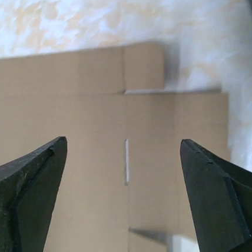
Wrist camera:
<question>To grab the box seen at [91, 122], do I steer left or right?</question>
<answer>From what I can see, left.</answer>
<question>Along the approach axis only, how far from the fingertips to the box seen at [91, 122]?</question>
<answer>Roughly 11.2 centimetres ahead of the tips.</answer>
